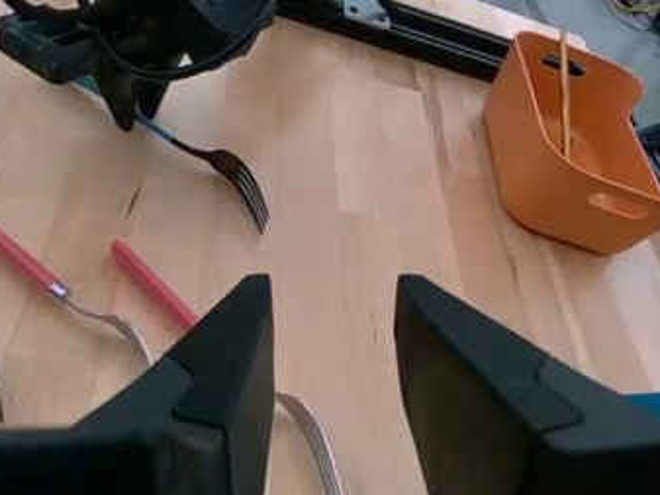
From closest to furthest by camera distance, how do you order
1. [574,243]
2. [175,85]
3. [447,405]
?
1. [447,405]
2. [175,85]
3. [574,243]

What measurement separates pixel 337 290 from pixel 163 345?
12.4cm

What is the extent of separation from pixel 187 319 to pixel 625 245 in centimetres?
37.6

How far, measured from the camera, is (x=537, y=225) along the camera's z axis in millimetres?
534

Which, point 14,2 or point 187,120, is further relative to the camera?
point 187,120

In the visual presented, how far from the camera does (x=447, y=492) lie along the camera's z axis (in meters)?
0.09

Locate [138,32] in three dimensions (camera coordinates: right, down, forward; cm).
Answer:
(-11.2, -12.5, 35.4)

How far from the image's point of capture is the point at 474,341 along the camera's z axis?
8.3cm

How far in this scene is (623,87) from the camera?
24.90 inches

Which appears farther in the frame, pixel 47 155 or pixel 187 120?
pixel 187 120

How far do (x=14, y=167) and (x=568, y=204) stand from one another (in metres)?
0.40

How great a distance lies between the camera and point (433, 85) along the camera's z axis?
2.096 ft

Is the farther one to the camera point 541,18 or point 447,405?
point 541,18

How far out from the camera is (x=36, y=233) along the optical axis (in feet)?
1.17

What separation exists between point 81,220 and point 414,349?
0.33m

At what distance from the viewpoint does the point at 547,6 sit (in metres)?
3.38

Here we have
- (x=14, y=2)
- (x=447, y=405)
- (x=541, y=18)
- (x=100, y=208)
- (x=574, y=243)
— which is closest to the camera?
(x=447, y=405)

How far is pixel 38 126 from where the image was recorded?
0.41 m

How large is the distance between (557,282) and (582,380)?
1.526 feet

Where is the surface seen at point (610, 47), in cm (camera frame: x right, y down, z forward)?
(142.3, -102.4, 332.5)

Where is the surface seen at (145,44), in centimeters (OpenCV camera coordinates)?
(-10.8, -12.0, 36.0)

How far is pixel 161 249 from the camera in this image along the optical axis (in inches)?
15.21

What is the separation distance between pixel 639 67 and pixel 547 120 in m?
3.06
